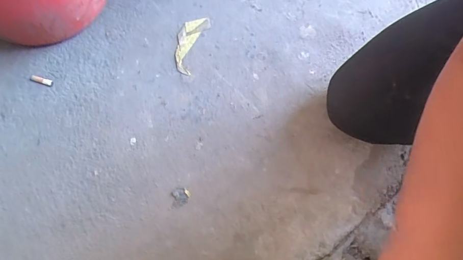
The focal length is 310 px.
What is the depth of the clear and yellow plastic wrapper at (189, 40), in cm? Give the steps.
Edges: (207, 17), (183, 74)
Actual size ≈ 12.7 cm
Apparent size = sqrt((207 - 183)^2 + (74 - 17)^2) = 62 px
Distance from the camera = focal length * actual size / apparent size = 310 * 12.7 / 62 = 63.5 cm
